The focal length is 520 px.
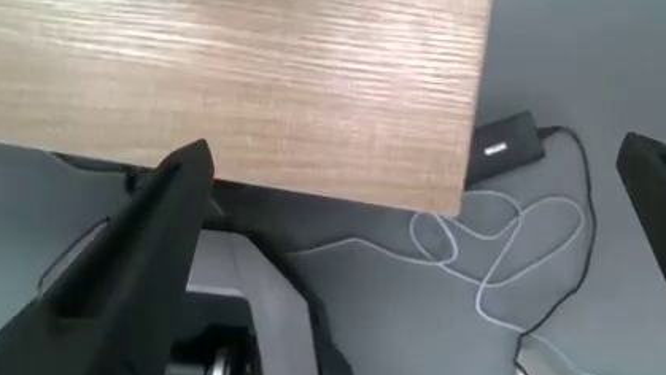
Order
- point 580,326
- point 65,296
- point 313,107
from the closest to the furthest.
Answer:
point 65,296, point 313,107, point 580,326

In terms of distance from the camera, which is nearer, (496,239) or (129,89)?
(129,89)

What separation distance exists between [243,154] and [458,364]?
2.500 feet

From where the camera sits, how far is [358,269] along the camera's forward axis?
3.173 ft

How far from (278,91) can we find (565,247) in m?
0.792

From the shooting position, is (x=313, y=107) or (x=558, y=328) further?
(x=558, y=328)

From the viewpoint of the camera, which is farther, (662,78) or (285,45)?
(662,78)

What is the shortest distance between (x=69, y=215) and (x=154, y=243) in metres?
1.046

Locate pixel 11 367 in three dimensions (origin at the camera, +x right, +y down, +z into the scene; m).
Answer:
(-0.043, 0.024, 0.072)

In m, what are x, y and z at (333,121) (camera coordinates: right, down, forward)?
(0.000, -0.040, 0.312)

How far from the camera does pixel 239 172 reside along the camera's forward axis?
31.6 centimetres

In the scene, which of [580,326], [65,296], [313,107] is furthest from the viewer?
[580,326]

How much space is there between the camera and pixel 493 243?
0.946m

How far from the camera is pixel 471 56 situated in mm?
313

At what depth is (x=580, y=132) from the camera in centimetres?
95.0

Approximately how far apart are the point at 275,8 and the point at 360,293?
2.364ft

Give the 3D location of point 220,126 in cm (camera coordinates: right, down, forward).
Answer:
(-6.7, -3.7, 31.6)

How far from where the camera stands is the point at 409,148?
311 mm

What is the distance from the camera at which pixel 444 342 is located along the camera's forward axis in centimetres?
94.0

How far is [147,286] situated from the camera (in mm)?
92

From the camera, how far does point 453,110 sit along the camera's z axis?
1.024 feet

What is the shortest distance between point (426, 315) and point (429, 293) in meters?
0.041

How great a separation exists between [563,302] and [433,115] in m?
0.754
